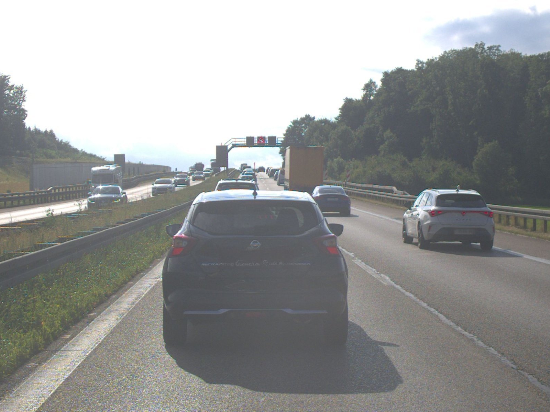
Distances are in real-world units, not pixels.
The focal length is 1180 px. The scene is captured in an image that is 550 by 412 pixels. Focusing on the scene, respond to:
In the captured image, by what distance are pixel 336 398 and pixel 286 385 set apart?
0.69 m

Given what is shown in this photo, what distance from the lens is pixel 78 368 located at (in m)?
9.80

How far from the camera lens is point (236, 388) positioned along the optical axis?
890 centimetres

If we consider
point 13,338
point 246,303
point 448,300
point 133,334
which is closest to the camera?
point 13,338

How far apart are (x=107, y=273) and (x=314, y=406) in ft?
30.5

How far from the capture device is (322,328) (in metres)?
10.9

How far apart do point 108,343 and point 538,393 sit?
449cm

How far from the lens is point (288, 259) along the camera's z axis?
34.7 ft

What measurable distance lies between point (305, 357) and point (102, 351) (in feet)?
6.16

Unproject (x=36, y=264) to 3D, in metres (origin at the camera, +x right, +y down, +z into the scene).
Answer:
(-2.65, 0.65, 13.02)

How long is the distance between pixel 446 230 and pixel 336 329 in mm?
15304

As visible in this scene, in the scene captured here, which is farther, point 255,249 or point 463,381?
point 255,249

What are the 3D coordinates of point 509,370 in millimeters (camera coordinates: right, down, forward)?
(1938, 1357, 9766)

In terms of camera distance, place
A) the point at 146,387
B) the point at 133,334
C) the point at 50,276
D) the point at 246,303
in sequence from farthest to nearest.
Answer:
1. the point at 50,276
2. the point at 133,334
3. the point at 246,303
4. the point at 146,387

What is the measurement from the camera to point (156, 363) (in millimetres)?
10094

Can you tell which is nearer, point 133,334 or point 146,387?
point 146,387

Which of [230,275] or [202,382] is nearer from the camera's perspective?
[202,382]

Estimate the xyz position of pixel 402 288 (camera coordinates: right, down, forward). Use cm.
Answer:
(187, 121, 1732)

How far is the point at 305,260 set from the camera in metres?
10.5

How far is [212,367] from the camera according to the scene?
1012cm

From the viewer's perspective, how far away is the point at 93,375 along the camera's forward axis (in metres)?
9.38

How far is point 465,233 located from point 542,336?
1518 centimetres

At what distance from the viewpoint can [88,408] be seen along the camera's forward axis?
803 cm
